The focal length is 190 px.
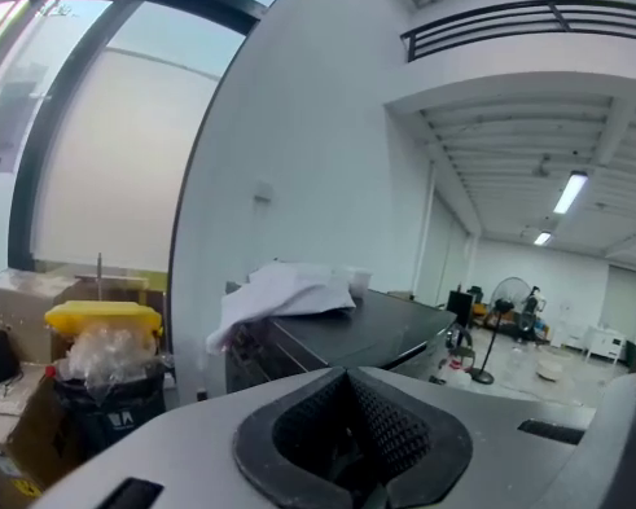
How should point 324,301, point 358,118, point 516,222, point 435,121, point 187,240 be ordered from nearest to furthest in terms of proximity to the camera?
point 324,301, point 187,240, point 358,118, point 435,121, point 516,222

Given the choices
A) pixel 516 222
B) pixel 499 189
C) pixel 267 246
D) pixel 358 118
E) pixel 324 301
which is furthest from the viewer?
pixel 516 222

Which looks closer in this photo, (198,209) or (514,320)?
(198,209)

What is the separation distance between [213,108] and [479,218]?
5607 millimetres

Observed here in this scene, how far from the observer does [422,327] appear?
396 mm

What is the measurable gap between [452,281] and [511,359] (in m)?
2.211

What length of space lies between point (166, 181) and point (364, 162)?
134.6 centimetres

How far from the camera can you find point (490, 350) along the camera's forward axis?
6.064 ft

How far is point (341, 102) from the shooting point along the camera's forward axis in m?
1.233

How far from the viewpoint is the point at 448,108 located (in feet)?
4.874

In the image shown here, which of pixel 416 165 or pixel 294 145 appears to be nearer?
pixel 294 145

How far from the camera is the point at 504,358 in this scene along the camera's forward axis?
2.339 metres

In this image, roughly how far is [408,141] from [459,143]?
81.3cm

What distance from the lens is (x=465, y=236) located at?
4411mm

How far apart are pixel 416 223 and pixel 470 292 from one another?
435.4cm

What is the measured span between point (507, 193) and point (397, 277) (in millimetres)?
2801

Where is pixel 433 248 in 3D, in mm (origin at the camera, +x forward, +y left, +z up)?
(2971, -1927, 136)

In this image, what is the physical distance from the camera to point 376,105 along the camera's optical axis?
1.446 metres

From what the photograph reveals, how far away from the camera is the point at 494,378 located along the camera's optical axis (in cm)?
175.1

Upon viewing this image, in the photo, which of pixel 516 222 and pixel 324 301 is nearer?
pixel 324 301

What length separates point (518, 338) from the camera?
10.556 feet

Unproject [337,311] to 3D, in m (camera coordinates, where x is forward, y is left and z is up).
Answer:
(0.443, -0.044, -0.133)

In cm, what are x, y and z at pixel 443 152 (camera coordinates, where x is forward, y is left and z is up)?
(218.1, -163.2, 141.5)
